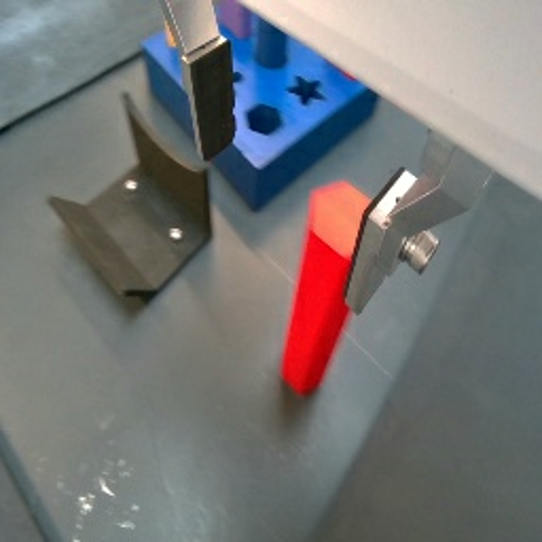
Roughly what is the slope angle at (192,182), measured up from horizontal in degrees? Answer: 89
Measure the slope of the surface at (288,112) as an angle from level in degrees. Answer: 0
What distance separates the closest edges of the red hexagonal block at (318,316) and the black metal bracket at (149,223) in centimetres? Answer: 12.0
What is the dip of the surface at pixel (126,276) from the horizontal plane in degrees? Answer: 50
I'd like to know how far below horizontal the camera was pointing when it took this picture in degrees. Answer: 55
